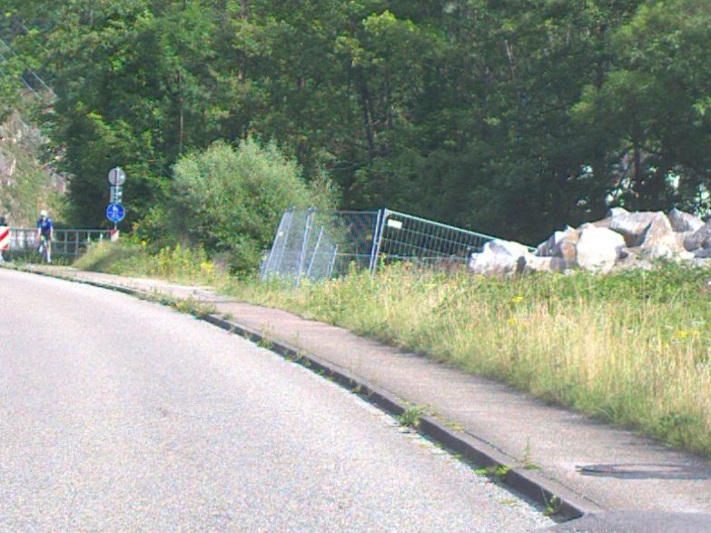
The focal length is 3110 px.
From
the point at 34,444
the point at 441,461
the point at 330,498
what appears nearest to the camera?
the point at 330,498

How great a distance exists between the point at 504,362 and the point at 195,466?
11301mm

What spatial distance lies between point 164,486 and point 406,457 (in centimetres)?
293

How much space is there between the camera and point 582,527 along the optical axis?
656 inches

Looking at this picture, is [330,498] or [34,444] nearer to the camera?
[330,498]

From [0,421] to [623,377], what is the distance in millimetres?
5093

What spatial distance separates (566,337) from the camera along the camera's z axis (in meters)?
29.4

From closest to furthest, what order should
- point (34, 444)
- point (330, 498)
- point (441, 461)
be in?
point (330, 498) → point (441, 461) → point (34, 444)

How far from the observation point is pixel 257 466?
806 inches

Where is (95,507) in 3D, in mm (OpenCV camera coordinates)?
(-1464, 1347, 17481)

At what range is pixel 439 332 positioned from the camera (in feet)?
120

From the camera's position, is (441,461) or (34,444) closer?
(441,461)

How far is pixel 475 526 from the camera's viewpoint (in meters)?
16.6

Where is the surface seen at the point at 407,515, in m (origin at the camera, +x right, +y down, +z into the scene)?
(0.29, 1.37, 17.32)

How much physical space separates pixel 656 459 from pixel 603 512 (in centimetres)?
370

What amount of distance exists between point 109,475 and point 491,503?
116 inches

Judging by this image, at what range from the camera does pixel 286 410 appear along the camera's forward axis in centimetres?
2650

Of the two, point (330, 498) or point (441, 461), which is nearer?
point (330, 498)

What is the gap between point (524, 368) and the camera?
30245mm

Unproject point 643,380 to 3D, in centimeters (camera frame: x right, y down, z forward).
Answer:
(218, 86, 2367)

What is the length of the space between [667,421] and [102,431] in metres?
4.43

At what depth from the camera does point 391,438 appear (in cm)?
2337

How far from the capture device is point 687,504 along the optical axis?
17046 mm
